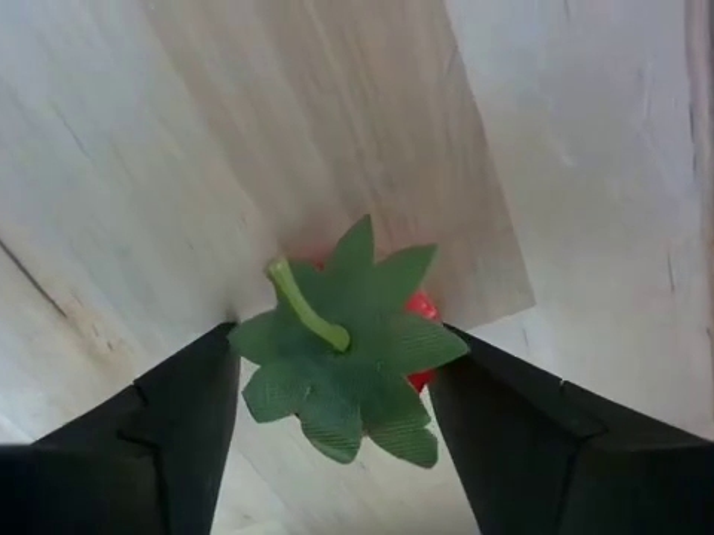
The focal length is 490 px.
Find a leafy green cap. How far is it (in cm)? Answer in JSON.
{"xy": [271, 357], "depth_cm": 8.8}
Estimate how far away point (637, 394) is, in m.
0.116
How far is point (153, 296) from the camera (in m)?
0.107
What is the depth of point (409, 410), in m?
0.084
